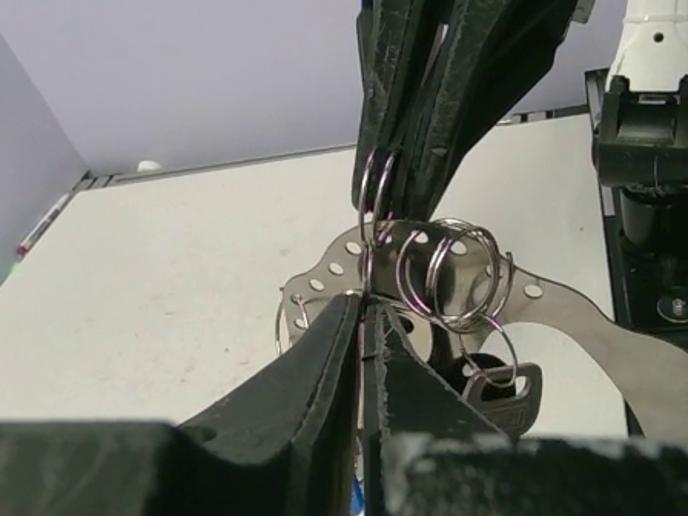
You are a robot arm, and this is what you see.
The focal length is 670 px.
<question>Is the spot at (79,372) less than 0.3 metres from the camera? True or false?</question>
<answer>False</answer>
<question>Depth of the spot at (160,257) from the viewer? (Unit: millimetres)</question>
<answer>773 millimetres</answer>
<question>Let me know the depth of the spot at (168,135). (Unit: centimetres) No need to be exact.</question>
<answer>97 centimetres</answer>
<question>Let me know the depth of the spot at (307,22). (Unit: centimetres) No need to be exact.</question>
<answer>80 centimetres</answer>
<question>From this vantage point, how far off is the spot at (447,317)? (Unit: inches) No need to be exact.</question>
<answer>6 inches</answer>
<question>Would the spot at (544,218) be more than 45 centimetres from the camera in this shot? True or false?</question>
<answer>True</answer>
